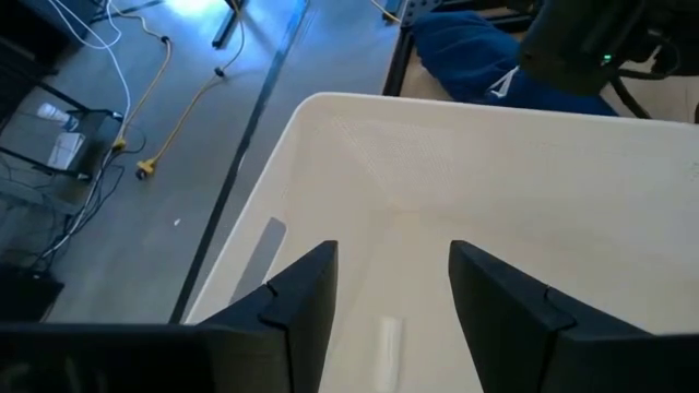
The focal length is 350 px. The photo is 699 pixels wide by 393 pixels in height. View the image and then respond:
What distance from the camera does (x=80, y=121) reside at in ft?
8.542

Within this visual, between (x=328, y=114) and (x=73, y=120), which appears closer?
(x=328, y=114)

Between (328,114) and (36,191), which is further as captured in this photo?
(36,191)

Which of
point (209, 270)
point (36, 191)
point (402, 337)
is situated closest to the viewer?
point (402, 337)

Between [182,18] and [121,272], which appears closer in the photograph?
[121,272]

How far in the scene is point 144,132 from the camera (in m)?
2.415

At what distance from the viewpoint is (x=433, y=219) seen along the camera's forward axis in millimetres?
404

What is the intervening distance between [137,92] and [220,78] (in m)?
0.860

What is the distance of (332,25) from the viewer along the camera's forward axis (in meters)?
2.068

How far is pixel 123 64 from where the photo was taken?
9.748ft

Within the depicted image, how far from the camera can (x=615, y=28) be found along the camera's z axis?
0.655 ft

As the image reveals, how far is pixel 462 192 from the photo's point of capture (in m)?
0.343

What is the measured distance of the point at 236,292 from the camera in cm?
26.4

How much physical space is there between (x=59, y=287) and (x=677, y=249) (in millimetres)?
2724

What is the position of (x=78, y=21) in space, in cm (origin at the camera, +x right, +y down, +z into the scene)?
(-261.1, -169.6, 332.5)

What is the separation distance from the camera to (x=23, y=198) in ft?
7.379

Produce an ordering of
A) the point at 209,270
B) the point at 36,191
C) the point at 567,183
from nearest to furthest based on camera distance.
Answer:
the point at 567,183 → the point at 209,270 → the point at 36,191

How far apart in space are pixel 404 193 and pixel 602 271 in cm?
20.0

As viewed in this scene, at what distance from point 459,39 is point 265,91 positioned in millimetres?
1795

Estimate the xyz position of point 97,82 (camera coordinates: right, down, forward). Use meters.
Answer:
(-2.207, -1.014, 3.027)

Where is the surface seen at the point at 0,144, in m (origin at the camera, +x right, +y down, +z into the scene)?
(-2.824, -0.440, 2.811)

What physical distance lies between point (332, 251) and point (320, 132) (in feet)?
0.749

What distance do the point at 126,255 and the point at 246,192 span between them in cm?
82.4
